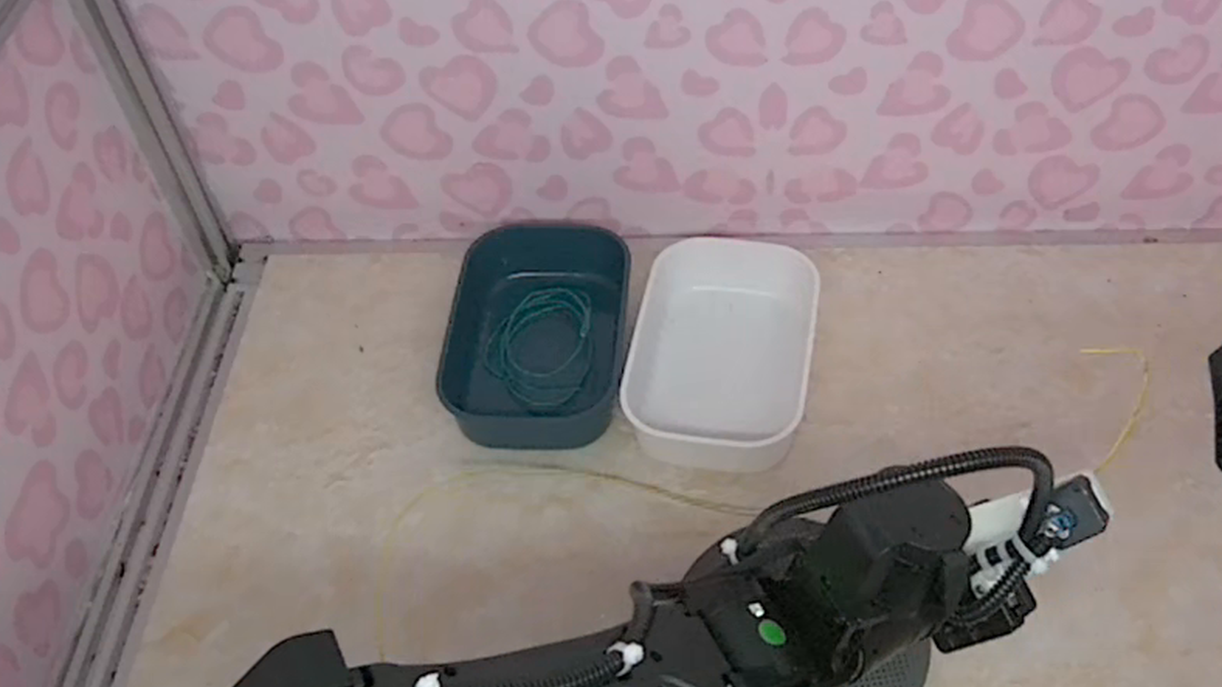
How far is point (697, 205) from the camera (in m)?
1.235
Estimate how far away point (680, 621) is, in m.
0.573
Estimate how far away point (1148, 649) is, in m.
0.946
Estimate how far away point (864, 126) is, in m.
1.153
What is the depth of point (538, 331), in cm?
116.0
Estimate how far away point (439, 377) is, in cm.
105.1
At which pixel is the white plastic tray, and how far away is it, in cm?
(721, 348), 116.0 cm
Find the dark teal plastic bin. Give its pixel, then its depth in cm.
(535, 349), 116.3 cm
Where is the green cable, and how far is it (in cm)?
(546, 393), 109.3 cm
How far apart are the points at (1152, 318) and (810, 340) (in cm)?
36.7
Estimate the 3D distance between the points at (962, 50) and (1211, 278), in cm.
37.2
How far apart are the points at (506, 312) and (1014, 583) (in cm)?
62.6
